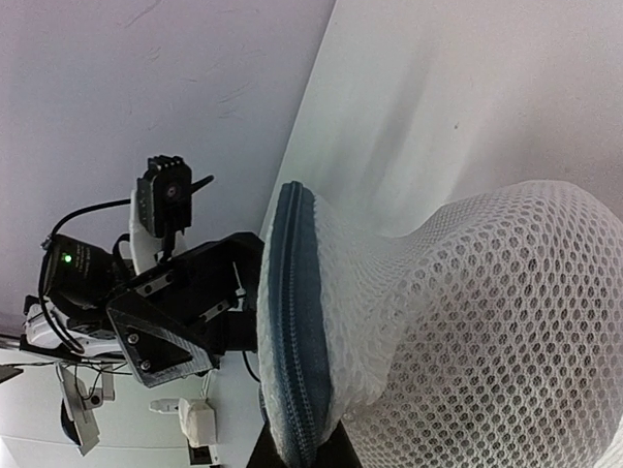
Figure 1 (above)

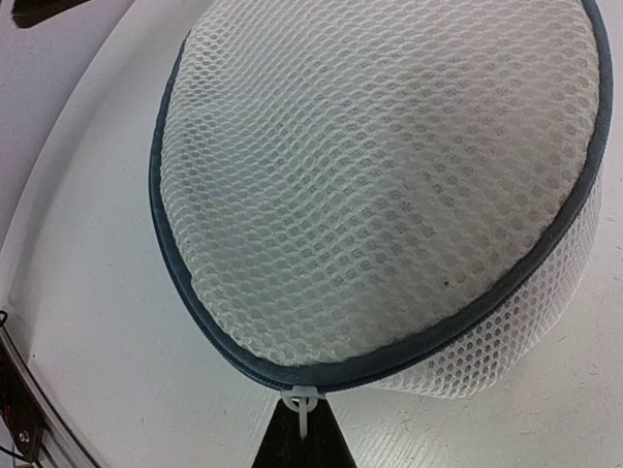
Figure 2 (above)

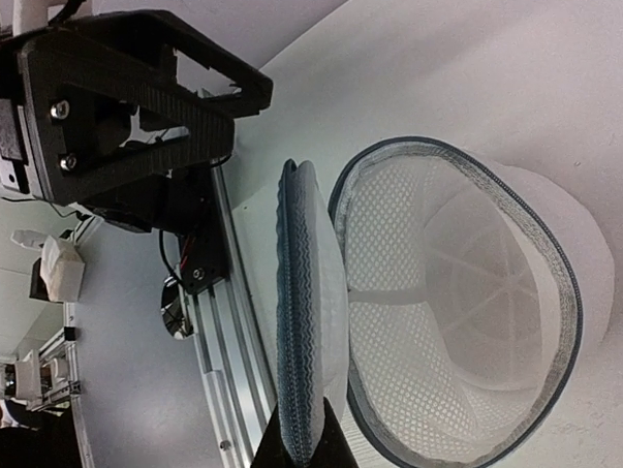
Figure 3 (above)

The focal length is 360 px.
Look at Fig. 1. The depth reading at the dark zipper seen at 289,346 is 6.9 cm.
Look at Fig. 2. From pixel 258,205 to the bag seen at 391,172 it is 4.0 cm.
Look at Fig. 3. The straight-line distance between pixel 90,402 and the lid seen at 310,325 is 70.7 cm.
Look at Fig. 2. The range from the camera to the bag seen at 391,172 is 9.6 cm.
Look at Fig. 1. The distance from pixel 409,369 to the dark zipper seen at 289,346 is 6.5 cm.
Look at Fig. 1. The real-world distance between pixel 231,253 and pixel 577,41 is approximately 30.8 cm.
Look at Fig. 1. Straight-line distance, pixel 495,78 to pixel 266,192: 46.4 cm.
